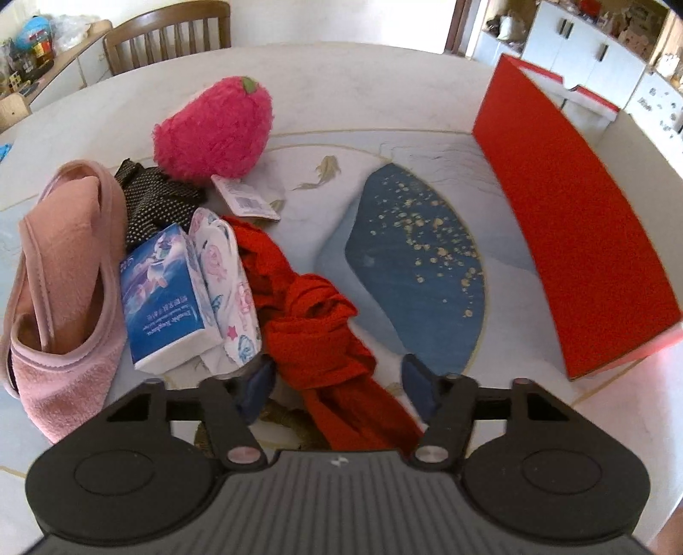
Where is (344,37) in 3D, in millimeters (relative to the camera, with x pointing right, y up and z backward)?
(20, 947, -954)

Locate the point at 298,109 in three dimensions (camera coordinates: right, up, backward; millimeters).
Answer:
(-45, 193, -312)

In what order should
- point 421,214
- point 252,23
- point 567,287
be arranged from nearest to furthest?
point 567,287
point 421,214
point 252,23

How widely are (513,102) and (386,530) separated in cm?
31.7

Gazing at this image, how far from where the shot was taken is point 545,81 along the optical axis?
236 millimetres

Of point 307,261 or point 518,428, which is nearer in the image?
point 518,428

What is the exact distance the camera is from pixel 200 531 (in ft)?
0.123

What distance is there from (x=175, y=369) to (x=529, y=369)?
231 mm

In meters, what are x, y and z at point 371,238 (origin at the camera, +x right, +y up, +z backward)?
(0.023, 0.034, -0.229)

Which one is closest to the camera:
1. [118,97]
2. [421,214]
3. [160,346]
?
[160,346]

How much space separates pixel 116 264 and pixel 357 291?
0.160 m

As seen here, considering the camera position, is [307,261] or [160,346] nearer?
[160,346]

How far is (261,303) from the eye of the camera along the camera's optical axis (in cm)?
17.8

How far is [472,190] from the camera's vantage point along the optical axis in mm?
268

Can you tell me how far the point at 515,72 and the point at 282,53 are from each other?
0.354 meters

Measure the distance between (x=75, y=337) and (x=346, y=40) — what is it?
129.5cm

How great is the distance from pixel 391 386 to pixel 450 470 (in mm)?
124

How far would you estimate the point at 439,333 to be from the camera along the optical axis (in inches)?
7.73

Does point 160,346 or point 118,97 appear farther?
point 118,97

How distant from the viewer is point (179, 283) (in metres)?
0.160

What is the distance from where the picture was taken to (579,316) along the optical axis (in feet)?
0.567

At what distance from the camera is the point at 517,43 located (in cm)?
176.8

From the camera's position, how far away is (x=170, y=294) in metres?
0.157
